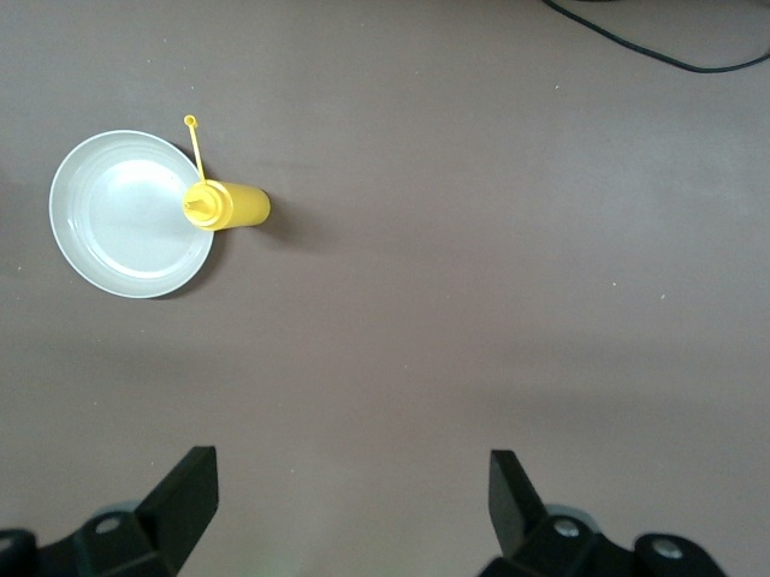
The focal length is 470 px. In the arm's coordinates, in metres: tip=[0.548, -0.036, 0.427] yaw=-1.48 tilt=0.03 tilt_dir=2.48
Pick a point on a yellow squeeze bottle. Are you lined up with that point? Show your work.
Yellow squeeze bottle: at (214, 204)
Where the gripper would land: (382, 292)
Offset right in the picture: about -0.148 m
Offset up in the picture: about 0.103 m
Picture right, in the arm's axes = (cos(yaw), sin(yaw)) = (cos(-1.48), sin(-1.48)) = (0.091, -0.996)
Picture up, in the arm's axes = (-sin(yaw), cos(yaw)) = (0.996, 0.091)
Move = offset right * picture right + offset up * picture up = -0.148 * (0.091, -0.996) + 0.103 * (0.996, 0.091) = (0.089, 0.157) m
Goal = tip + move = (0.548, -0.036) + (0.089, 0.157) = (0.637, 0.121) m
Length of the move = sqrt(0.089^2 + 0.157^2) = 0.180 m
Lined up (within 0.02 m)? 0.180 >= 0.02, so no
